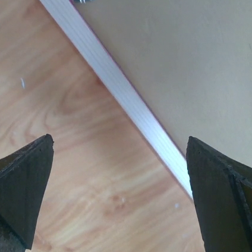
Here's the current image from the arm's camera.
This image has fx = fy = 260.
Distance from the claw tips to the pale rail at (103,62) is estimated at 2.3 inches.
